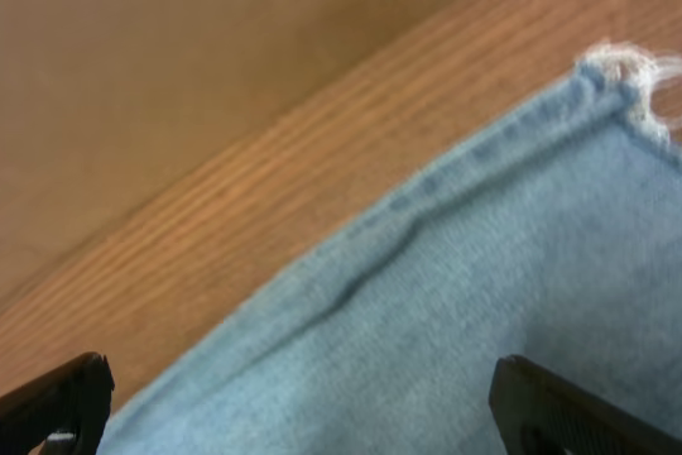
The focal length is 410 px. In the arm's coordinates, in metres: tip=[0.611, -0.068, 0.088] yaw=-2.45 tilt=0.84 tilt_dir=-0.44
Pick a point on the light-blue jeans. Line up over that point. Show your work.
Light-blue jeans: at (529, 253)
Spot straight below the gripper: (393, 368)
Gap right in the image ≈ 0.058 m
Gap up in the image ≈ 0.044 m
Image right, in the arm's axes = (cos(yaw), sin(yaw)) = (cos(-2.45), sin(-2.45)) = (-0.770, -0.638)
Image up, in the arm's axes = (-sin(yaw), cos(yaw)) = (0.638, -0.770)
Move = gap right × image right + gap up × image up = 0.058 × (-0.770, -0.638) + 0.044 × (0.638, -0.770) = (-0.017, -0.071) m
Target = tip + move = (0.611, -0.068) + (-0.017, -0.071) = (0.594, -0.139) m
Distance to move = √((-0.017)² + (-0.071)²) = 0.073 m
Lined up to begin with (within 0.02 m)? 0.073 ≥ 0.02, so no
